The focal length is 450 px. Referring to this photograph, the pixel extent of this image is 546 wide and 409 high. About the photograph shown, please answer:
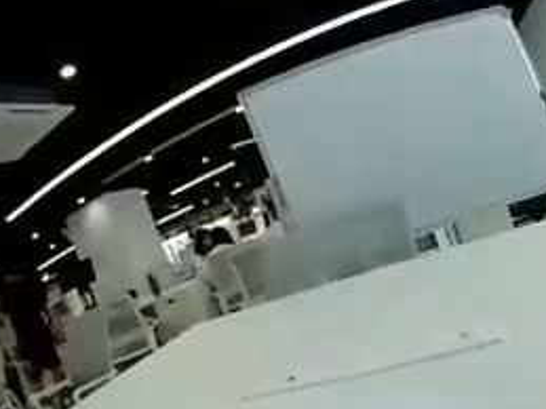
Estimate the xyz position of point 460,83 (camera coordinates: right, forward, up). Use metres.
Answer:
(0.568, 1.261, 0.405)

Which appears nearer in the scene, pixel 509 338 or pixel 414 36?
pixel 509 338

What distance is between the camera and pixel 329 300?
0.88 metres

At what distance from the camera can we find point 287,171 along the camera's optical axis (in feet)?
4.50

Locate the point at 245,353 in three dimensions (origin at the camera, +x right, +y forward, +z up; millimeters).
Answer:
(-45, 694, -242)

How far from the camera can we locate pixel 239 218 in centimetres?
492.1

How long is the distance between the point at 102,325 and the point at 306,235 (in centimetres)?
168.0

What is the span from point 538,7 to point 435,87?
4.28 metres

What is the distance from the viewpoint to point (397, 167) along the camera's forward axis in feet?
4.29

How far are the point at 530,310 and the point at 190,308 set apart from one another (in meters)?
3.42

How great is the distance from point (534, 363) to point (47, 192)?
564.2cm

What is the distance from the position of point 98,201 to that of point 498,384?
5.20 metres

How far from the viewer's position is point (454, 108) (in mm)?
1268

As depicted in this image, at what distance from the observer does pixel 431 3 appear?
4.46 metres

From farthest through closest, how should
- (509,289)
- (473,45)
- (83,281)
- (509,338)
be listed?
1. (83,281)
2. (473,45)
3. (509,289)
4. (509,338)

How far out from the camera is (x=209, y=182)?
5.07 metres

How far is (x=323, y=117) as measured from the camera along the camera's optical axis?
1345 mm

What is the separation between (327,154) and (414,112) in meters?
0.30

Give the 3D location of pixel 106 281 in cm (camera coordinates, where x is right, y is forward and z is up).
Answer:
(-191.8, 479.1, -81.9)

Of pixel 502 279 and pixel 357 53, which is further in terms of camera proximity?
pixel 357 53

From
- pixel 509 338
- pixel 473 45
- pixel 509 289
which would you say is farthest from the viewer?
pixel 473 45

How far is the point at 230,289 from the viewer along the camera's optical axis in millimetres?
3766

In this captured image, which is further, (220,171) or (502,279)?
(220,171)
